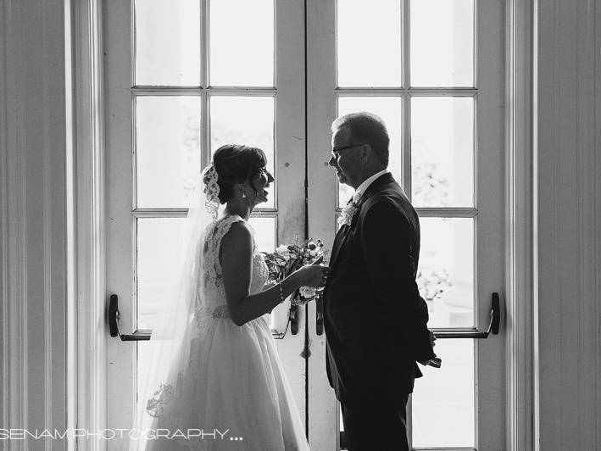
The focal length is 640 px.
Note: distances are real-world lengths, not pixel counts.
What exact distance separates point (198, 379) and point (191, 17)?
1.47 meters

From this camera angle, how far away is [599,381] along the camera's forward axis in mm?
2412

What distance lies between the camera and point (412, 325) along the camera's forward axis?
6.76ft

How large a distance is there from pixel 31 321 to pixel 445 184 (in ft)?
5.57

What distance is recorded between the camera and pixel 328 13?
2659mm

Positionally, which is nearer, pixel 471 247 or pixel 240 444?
pixel 240 444

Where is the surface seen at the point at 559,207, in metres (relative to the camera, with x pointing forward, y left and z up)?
(2.40, -0.97, 0.07)

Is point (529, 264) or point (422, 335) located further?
point (529, 264)

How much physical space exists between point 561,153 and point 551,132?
9cm

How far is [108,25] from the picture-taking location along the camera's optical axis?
2.65 m

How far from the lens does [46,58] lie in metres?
2.36

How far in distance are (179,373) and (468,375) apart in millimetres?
1225

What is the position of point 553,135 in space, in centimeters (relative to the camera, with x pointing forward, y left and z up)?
(240, -95, 34)

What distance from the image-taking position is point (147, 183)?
2.68 m

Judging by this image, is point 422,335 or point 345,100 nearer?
point 422,335

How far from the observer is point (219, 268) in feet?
7.38

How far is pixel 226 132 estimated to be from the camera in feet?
8.75

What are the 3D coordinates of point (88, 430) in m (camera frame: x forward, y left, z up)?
(2.53, 0.83, -0.80)

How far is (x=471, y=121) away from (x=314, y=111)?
66cm

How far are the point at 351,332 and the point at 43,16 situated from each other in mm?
1592

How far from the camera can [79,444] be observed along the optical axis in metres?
2.47
